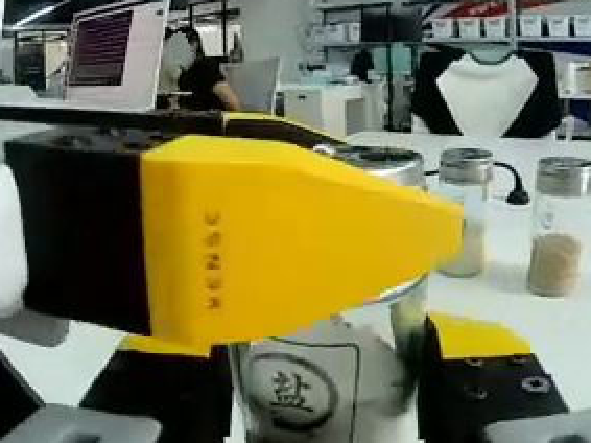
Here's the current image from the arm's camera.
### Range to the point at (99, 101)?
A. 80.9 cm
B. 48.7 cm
A.

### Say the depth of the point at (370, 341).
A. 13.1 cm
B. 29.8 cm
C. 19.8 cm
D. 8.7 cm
D.

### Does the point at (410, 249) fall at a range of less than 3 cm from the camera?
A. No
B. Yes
A.

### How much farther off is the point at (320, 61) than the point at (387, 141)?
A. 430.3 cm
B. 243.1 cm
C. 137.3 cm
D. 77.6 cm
A.

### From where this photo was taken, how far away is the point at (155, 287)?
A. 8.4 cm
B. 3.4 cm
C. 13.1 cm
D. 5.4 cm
D.

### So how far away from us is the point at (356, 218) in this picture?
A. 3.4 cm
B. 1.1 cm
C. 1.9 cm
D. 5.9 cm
D.

